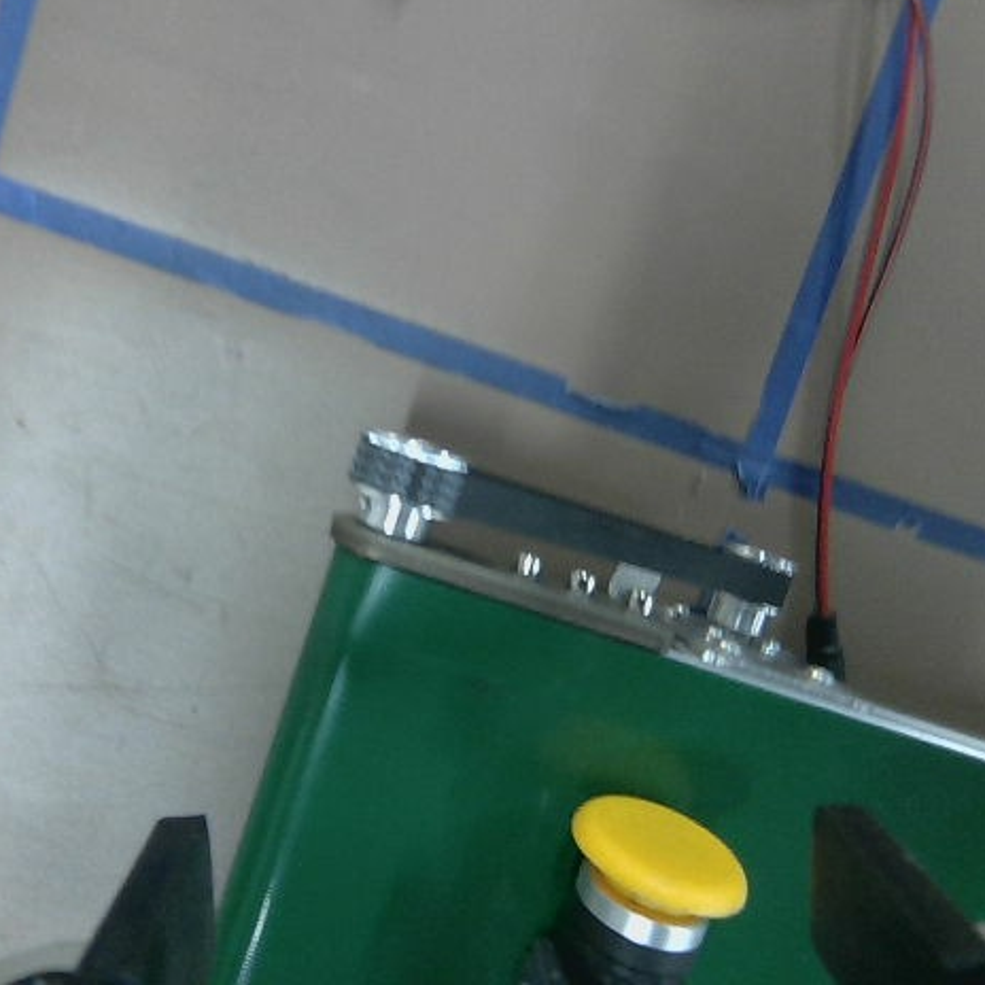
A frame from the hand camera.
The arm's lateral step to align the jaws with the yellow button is 1.5 inches right.
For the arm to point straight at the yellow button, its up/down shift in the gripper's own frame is 1.3 inches down.
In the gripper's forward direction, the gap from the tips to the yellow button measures 2.3 inches.
